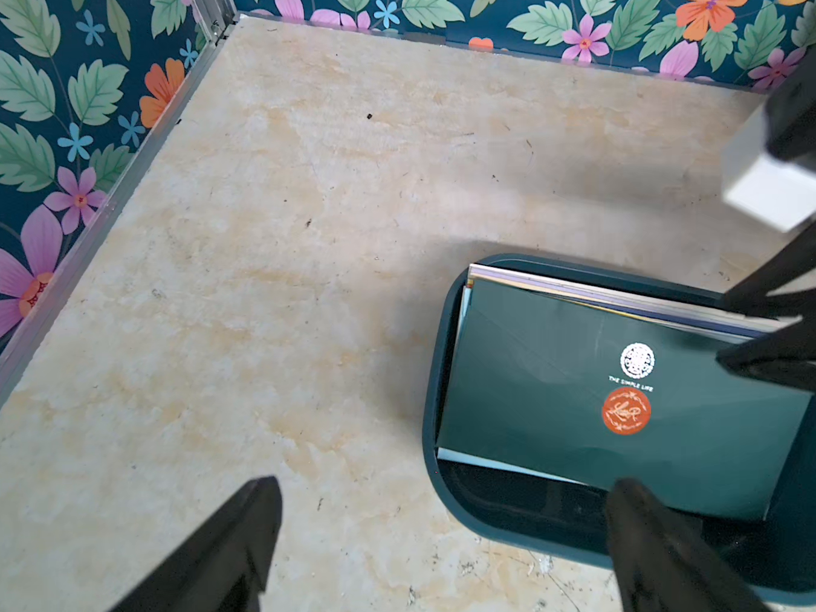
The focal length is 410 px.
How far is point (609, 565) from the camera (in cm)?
20.2
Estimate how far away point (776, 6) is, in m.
0.459
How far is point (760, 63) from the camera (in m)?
0.508
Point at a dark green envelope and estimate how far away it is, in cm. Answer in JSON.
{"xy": [538, 348], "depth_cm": 23.7}
